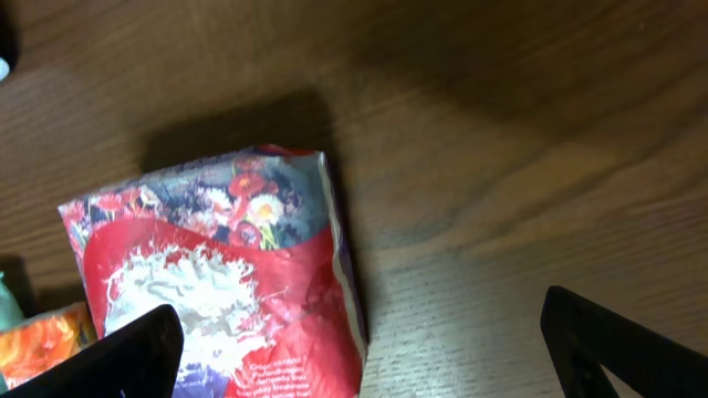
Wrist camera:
In the photo, the snack bag at (207, 238) is found to the left of the gripper.
Looking down the gripper's axis, the fingertips are behind the snack bag at (207, 238) by 2.2 in.
